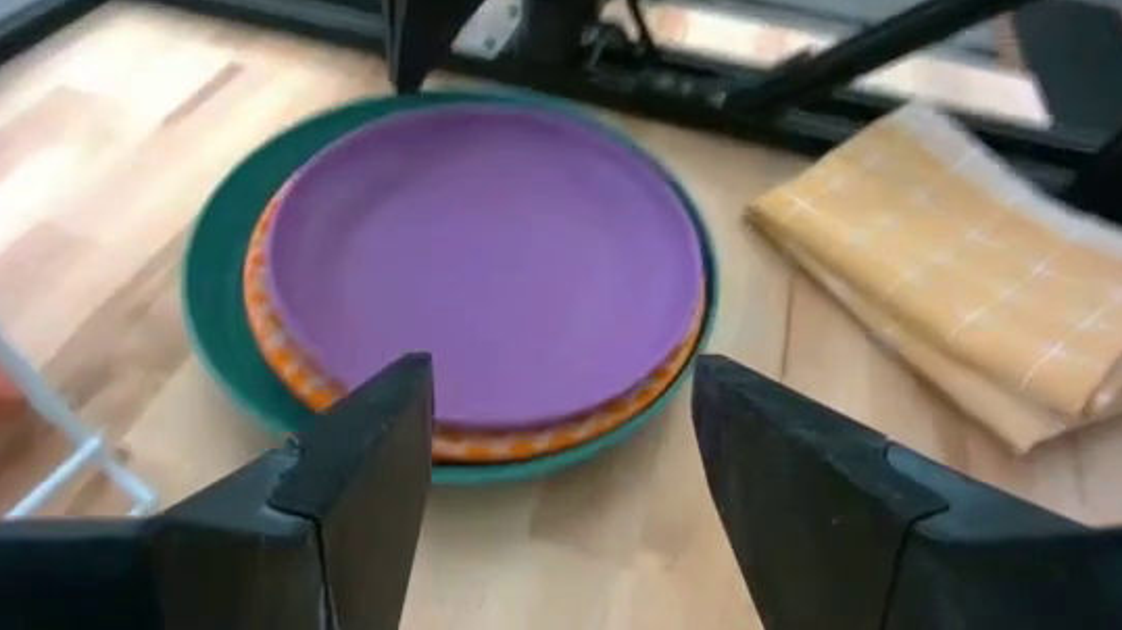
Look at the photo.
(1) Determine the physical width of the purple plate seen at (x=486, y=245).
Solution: ~19.1 cm
